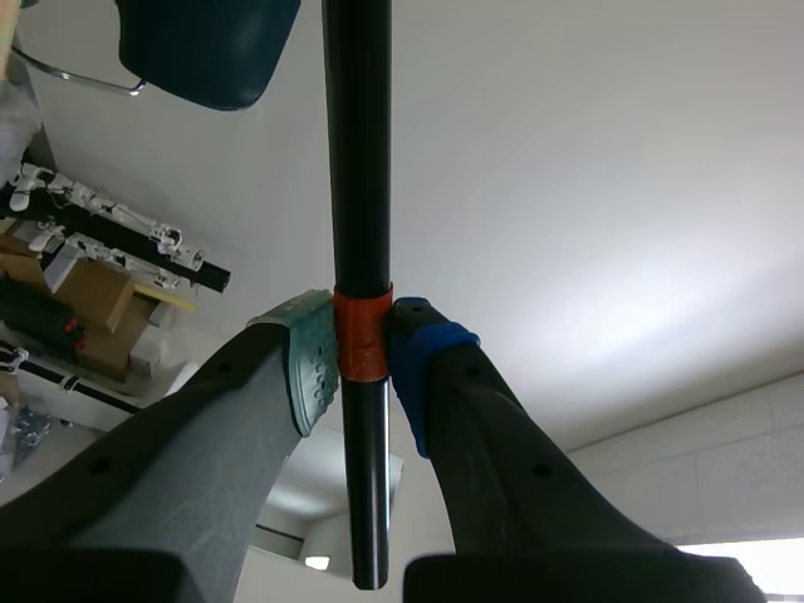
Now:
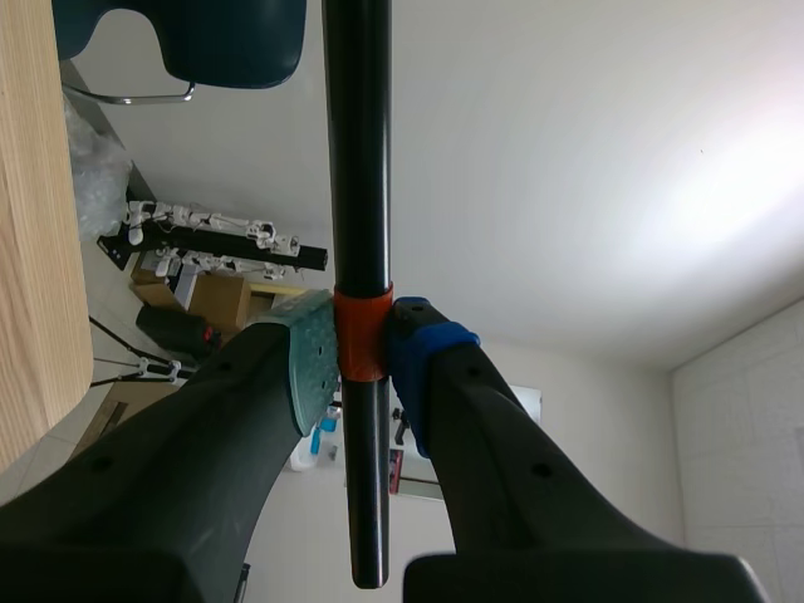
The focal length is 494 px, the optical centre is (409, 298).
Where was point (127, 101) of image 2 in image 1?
[65, 75]
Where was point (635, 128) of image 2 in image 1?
[544, 245]
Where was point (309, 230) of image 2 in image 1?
[217, 248]
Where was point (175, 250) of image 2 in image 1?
[60, 228]
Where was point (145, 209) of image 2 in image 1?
[40, 176]
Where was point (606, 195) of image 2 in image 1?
[506, 295]
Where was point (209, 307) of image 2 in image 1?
[80, 296]
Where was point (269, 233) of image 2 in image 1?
[174, 240]
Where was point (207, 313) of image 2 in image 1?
[77, 303]
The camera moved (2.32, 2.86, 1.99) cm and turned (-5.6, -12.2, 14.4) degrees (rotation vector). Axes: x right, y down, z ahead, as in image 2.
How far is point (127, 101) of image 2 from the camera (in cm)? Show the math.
Same point in image 1: (65, 75)
Lens distortion: small
With the camera's turn undone = (65, 75) rotated by (5.6, 12.2, -14.4) degrees = (148, 121)
Shift in x = 148 - 127 = 21 px
Pixels from centre = 148 - 409 = -261 px
Depth = (focal length · move right - pixels from centre · move ahead) / shift = (494 · 2.32 - (-261) · 1.99) / 21 = (1146.08 - (-519.39)) / 21 = 1665.47 / 21 = 79.3 cm
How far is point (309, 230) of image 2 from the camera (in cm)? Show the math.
Same point in image 1: (217, 248)
Lens distortion: small
With the camera's turn undone = (217, 248) rotated by (5.6, 12.2, -14.4) degrees = (316, 238)
Shift in y = 238 - 230 = 8 px, too small to triangulate
Depth by eye ≈ 188.9 cm
